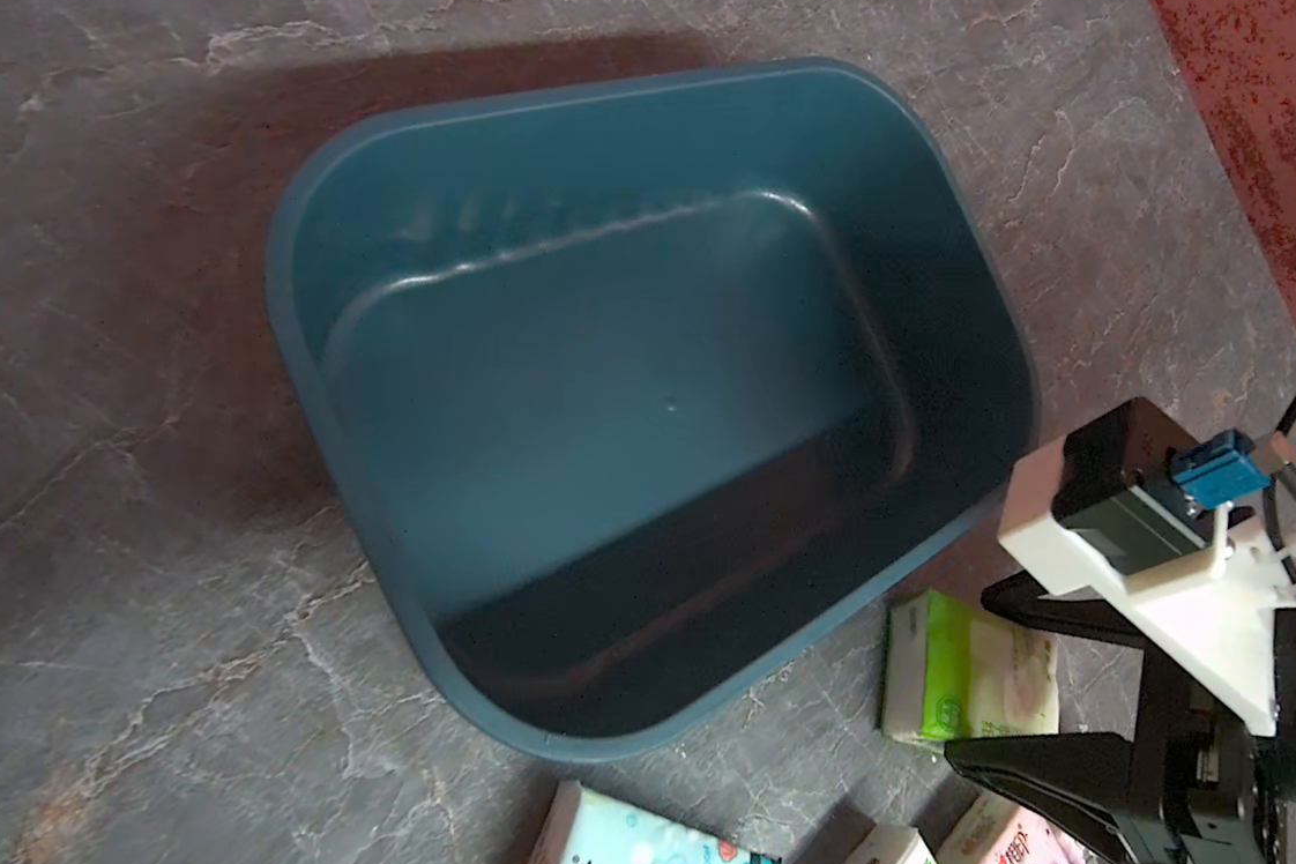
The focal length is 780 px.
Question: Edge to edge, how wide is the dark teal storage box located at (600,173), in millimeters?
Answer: about 164 millimeters

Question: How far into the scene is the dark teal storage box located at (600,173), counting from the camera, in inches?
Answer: about 10.5 inches

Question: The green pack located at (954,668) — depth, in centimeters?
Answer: about 29.8 centimeters

